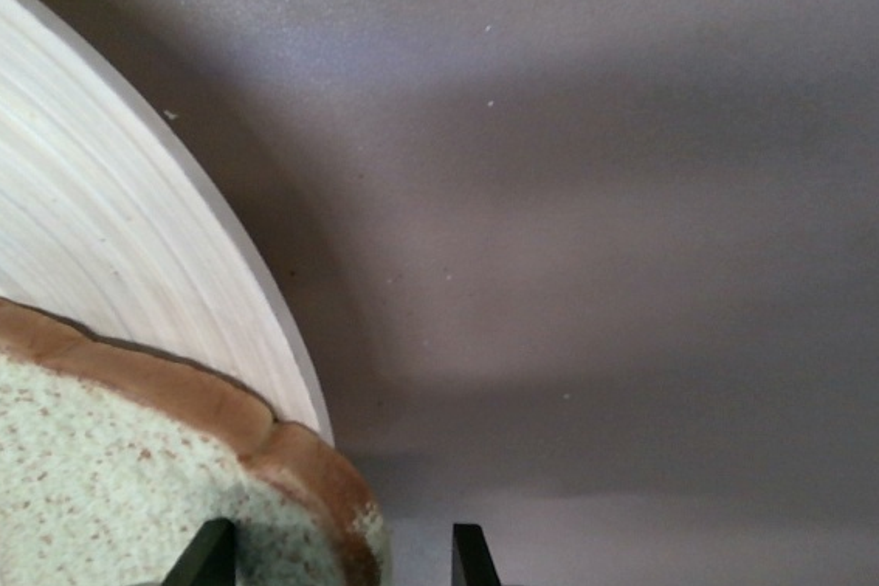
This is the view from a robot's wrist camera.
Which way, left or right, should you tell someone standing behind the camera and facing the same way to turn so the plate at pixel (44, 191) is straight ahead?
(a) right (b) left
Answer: (b)
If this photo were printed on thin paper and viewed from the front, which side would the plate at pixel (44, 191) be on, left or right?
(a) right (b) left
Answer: (b)
